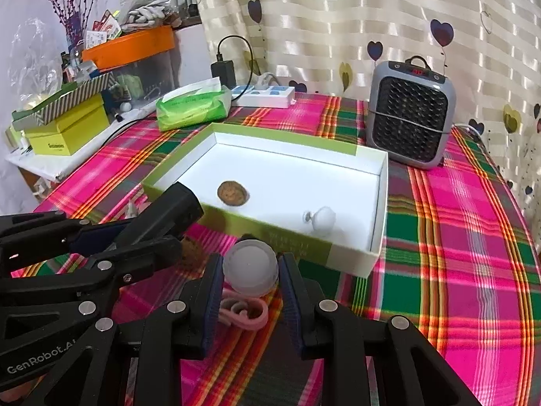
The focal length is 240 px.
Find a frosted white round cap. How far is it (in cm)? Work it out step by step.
Location: (249, 266)
Edge pixels: (250, 239), (250, 297)
Apparent size = 297 - 239 = 58 px
Physical size: about 3.0 cm
Depth = focal length * physical size / apparent size = 240 * 3.0 / 58 = 12.4 cm
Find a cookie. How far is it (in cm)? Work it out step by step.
Location: (231, 192)
Edge pixels: (221, 183), (243, 204)
Apparent size = sqrt((243 - 221)^2 + (204 - 183)^2) = 30 px
Physical size: about 3.1 cm
Depth = focal length * physical size / apparent size = 240 * 3.1 / 30 = 24.8 cm
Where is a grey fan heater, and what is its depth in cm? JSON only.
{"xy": [412, 99], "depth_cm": 22.5}
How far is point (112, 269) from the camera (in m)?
0.092
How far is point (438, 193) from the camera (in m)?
0.234
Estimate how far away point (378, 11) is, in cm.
33.1
